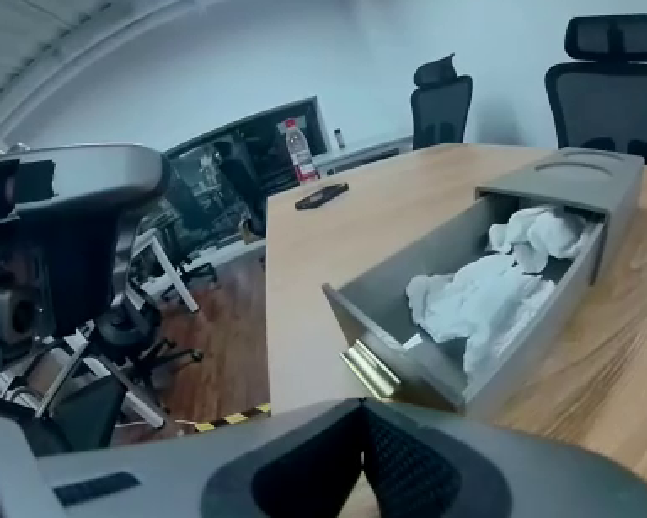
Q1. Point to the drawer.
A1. (x=481, y=316)

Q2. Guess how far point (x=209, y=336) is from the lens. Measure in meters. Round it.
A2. 1.7 metres

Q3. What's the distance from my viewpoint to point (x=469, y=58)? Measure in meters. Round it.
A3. 1.4 metres

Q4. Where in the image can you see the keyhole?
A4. no keyhole in this image

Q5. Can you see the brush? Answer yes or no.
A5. no

